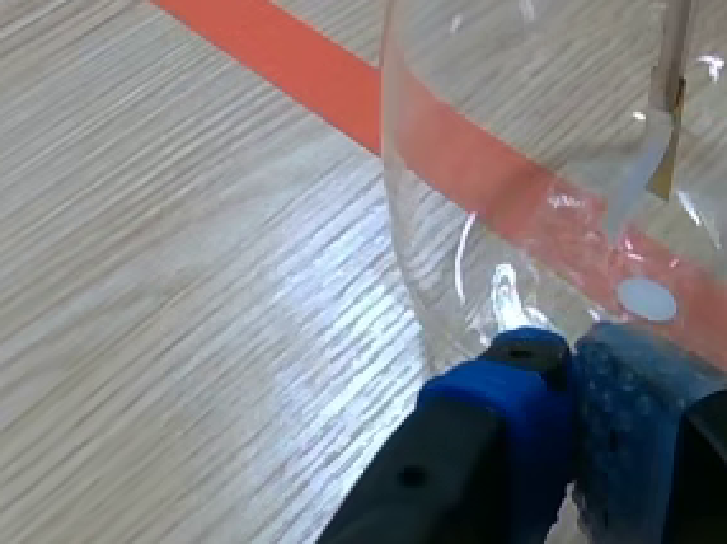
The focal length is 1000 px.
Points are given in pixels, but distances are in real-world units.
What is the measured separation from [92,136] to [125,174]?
0.65 inches

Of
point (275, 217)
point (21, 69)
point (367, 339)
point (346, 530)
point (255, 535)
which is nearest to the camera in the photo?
point (346, 530)

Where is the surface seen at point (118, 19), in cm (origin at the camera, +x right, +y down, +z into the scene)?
(-6.2, -6.5, 27.1)

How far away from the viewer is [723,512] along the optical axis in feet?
0.343

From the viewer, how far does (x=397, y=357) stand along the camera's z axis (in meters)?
0.193

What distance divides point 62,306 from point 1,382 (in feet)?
0.065

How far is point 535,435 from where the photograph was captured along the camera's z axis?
0.130m

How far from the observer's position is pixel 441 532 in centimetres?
9.8

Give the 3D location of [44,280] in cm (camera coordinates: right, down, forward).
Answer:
(-6.6, 0.2, 22.0)

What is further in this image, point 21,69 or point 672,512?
point 21,69

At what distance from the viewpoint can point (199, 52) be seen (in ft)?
0.848

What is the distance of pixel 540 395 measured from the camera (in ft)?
0.425

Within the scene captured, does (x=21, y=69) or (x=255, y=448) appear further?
(x=21, y=69)

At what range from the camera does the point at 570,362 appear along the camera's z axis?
14.1 cm

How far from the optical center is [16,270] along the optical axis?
0.732 feet

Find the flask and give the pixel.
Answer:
(690, 85)

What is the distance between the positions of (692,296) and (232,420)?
90 millimetres

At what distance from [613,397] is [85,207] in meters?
0.142
